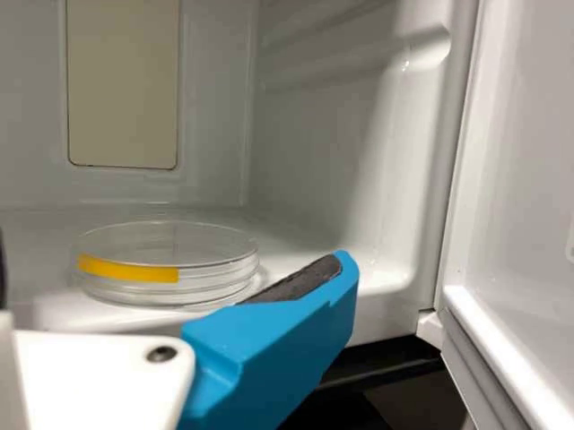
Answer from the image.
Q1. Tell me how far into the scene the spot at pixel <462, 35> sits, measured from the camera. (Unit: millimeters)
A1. 185 mm.

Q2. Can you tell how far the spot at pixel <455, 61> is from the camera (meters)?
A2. 0.187 m.

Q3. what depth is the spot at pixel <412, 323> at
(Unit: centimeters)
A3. 21.2 cm.

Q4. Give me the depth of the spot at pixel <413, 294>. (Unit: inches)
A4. 8.2 in.

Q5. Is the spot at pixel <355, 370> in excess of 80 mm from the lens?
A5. Yes.

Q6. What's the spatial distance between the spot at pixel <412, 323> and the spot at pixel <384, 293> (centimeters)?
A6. 2.8 cm.

